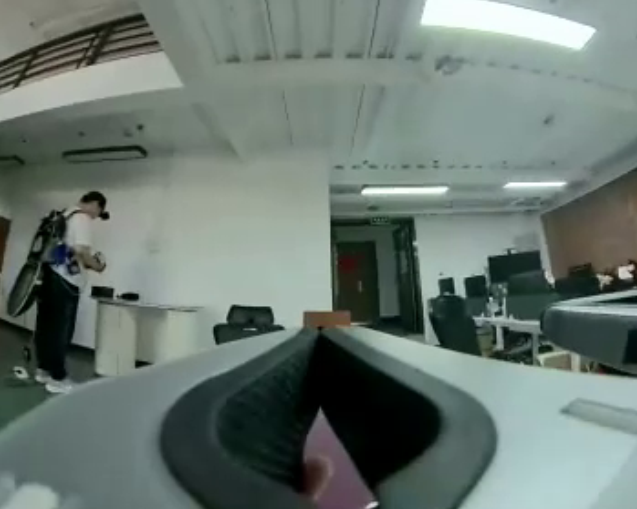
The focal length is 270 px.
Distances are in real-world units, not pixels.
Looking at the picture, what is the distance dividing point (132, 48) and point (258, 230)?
2.321 m

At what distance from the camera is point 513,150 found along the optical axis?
10.217ft

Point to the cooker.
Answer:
(320, 447)

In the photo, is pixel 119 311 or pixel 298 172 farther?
pixel 298 172

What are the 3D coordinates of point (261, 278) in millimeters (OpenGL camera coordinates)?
(-570, -250, -2800)

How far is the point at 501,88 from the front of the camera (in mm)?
1872

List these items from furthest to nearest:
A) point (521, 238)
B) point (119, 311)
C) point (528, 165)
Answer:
point (521, 238)
point (528, 165)
point (119, 311)

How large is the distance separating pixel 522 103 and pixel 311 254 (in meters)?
2.713

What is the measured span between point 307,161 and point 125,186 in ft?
7.496

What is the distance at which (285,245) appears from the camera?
2.856m

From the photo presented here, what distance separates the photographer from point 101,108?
1789 mm

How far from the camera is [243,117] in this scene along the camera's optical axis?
8.092 feet

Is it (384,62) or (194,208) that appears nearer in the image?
(384,62)

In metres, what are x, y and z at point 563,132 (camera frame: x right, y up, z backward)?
(3.137, 1.370, -2.583)

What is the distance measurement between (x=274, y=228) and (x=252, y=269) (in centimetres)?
47.6

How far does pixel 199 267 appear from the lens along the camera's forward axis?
2.786 metres

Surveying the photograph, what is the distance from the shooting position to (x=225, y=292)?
108.79 inches

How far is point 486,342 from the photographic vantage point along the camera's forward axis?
3.094 metres
